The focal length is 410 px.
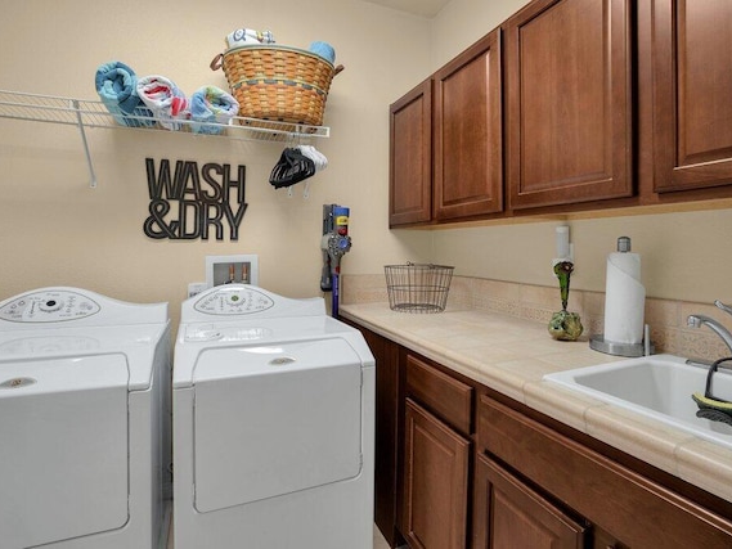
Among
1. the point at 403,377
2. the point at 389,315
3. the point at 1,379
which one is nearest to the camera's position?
the point at 1,379

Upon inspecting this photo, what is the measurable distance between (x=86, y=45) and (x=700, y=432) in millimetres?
2491

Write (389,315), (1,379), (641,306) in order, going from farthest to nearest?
(389,315) > (641,306) > (1,379)

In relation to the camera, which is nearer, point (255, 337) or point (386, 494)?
point (255, 337)

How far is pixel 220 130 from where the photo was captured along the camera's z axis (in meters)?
1.92

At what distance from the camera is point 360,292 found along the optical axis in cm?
235

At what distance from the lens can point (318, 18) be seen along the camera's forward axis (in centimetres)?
221

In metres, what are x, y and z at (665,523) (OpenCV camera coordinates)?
(0.51, 0.43, 0.70)

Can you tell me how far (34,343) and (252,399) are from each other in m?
0.76

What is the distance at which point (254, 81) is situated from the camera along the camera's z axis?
1.75 m

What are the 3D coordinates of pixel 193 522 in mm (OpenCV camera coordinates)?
(-509, 733, 1196)

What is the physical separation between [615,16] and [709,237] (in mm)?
685

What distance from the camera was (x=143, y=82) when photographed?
1596 millimetres

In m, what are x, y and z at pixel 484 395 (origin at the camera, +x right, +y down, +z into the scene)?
(0.34, 0.35, 1.17)

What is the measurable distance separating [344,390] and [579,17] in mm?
1359

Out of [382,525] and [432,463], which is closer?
[432,463]

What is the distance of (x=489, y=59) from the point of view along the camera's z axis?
60.9 inches

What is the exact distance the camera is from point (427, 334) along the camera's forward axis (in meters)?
1.56

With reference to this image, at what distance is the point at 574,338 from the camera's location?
1.45 meters

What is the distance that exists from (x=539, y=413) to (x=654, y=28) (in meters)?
1.00

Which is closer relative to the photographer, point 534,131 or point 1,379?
point 1,379

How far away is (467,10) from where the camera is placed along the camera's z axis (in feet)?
7.15

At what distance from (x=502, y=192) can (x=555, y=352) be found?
608 mm
